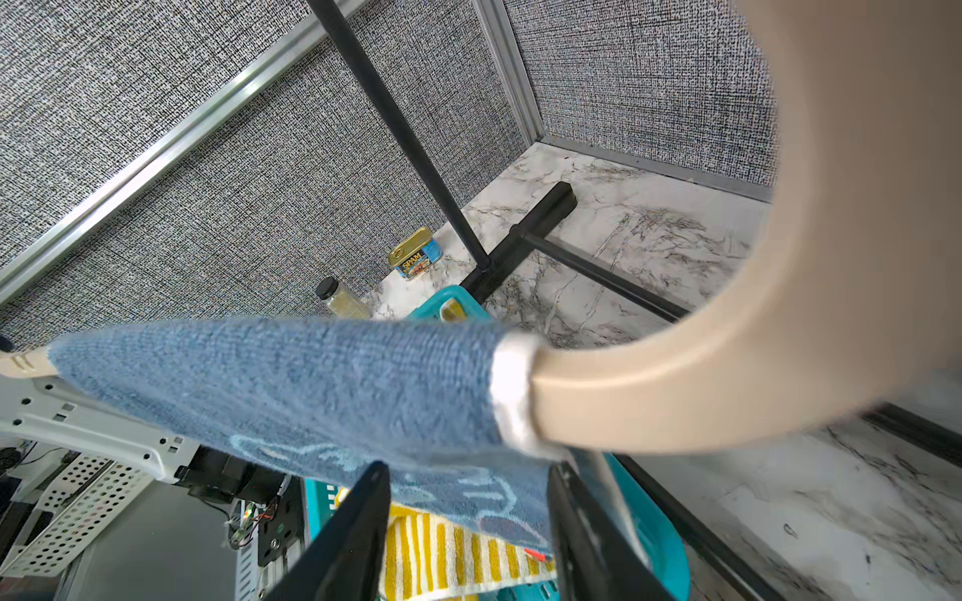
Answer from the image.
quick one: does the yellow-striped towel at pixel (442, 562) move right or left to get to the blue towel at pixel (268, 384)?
left
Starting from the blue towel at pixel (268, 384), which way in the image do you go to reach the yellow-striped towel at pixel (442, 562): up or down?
down
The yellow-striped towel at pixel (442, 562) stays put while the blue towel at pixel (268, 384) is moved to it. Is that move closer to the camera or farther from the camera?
farther
